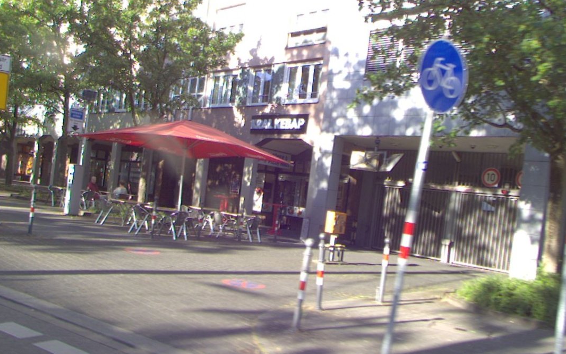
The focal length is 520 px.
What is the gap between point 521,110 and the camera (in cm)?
1050

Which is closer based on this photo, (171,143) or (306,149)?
(171,143)

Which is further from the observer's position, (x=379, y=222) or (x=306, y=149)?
(x=306, y=149)

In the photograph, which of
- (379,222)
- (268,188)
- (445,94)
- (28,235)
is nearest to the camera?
(445,94)

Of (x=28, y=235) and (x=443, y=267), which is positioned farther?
(x=443, y=267)

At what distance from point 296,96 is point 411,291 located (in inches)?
438

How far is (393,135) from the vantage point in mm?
16429

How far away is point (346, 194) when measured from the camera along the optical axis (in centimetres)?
2460

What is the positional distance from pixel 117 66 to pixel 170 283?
10.8 metres

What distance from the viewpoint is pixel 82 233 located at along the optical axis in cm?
1263

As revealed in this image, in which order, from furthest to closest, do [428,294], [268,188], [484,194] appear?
[268,188]
[484,194]
[428,294]

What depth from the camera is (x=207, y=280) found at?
880 centimetres

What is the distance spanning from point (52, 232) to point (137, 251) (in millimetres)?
2685

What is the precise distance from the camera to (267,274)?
10.2m

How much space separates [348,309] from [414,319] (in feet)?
3.16

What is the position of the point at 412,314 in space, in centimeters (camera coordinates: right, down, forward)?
(198, 202, 792)

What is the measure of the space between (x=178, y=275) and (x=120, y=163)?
21.2 meters

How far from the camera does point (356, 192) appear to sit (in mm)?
20447

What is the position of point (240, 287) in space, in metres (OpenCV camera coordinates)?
(-0.71, 1.75, 8.53)

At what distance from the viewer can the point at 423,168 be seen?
2275cm

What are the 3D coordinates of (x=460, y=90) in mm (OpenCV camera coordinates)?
(1518, -709, 4530)

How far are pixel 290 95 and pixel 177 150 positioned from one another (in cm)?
485

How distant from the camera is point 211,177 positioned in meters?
26.5
